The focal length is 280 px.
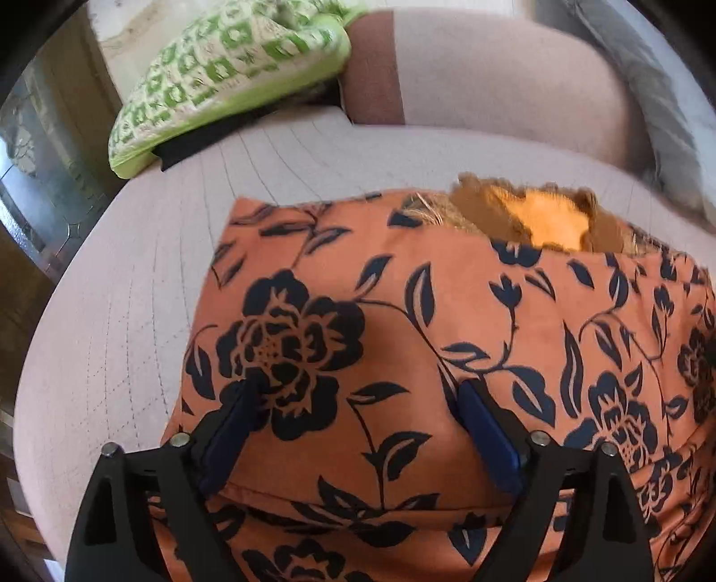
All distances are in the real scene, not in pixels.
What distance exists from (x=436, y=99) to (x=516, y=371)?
1.237 ft

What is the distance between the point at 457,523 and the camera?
0.074 m

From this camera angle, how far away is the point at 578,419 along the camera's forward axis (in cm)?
8.5

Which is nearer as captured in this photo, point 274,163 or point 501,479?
point 501,479

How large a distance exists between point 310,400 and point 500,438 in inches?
2.93

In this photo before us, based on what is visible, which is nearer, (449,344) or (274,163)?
(449,344)

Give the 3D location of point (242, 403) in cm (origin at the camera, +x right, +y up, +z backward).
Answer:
(-4.3, -3.6, -9.3)

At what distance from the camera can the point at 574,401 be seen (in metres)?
0.089

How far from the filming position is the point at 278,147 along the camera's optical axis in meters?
0.272

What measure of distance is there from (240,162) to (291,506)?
0.324 m

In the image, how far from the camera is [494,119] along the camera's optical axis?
0.942ft

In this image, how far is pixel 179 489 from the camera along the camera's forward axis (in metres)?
0.048

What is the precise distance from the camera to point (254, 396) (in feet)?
0.349

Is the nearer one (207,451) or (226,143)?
(207,451)

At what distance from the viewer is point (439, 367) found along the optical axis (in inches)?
4.21

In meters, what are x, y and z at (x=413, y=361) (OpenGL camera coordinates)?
(0.023, -0.021, -0.110)

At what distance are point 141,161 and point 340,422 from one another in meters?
0.599
